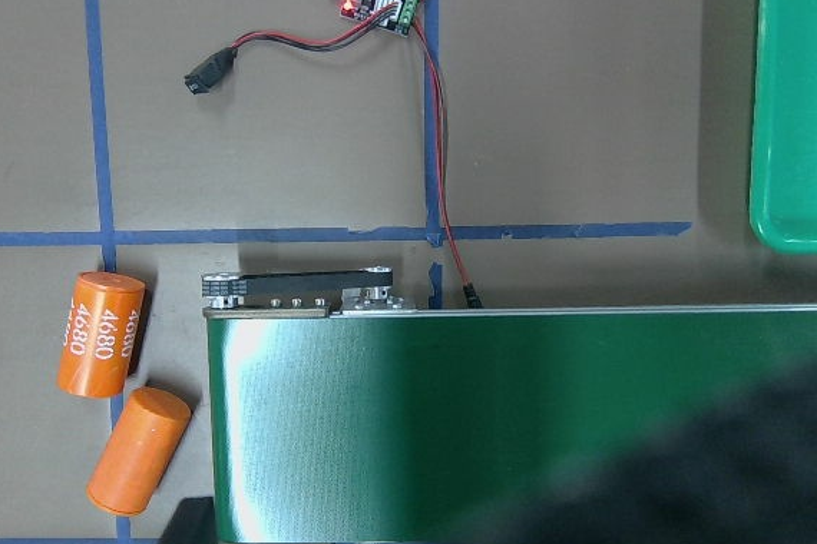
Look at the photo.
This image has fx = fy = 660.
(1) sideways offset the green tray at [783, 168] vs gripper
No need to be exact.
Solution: right 29 cm
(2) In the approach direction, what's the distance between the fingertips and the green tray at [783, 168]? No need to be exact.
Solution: 33 cm
